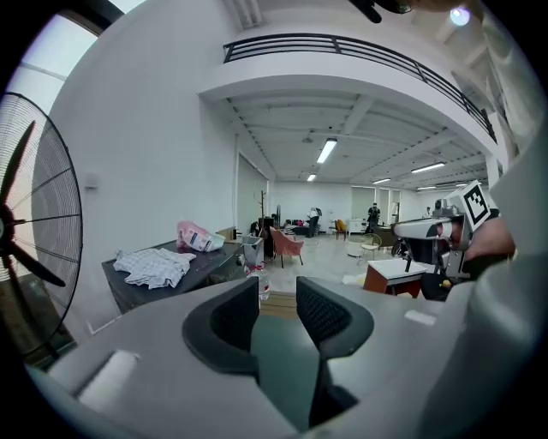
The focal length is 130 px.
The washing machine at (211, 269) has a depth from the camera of 0.43 m.
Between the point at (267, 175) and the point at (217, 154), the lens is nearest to the point at (217, 154).
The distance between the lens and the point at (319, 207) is 4.95 m.
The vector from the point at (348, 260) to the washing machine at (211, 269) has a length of 3.47 m.
